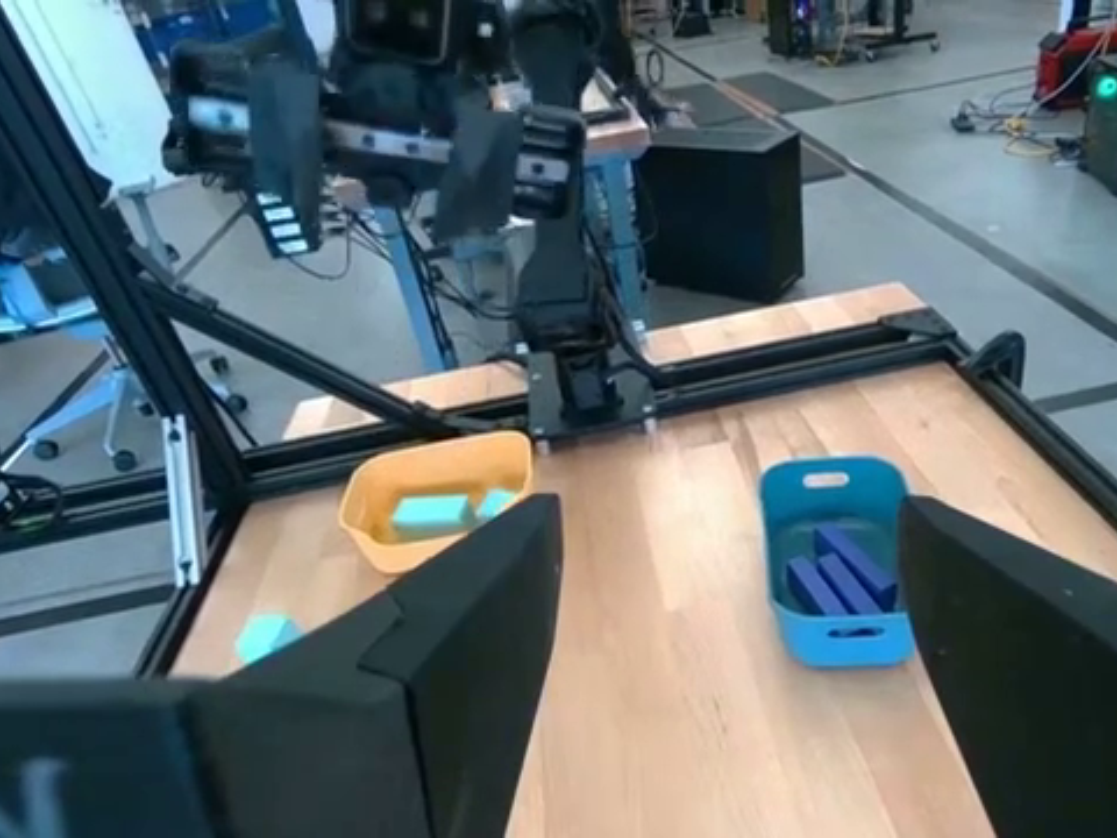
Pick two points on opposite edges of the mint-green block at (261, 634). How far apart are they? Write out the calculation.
Physical size ≈ 4.4 cm
Edge pixels: (235, 648), (289, 621)
Size in the image = sqrt((289 - 235)^2 + (648 - 621)^2) = 60 px
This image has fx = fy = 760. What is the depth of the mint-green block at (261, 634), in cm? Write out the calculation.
Depth = focal length * physical size / size in the image = 760 * 4.4 / 60 = 55.7 cm
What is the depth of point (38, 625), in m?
1.690
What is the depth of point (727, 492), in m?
0.648
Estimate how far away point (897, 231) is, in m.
3.216
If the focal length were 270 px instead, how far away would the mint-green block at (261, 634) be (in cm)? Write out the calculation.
Depth = focal length * physical size / size in the image = 270 * 4.4 / 60 = 19.8 cm
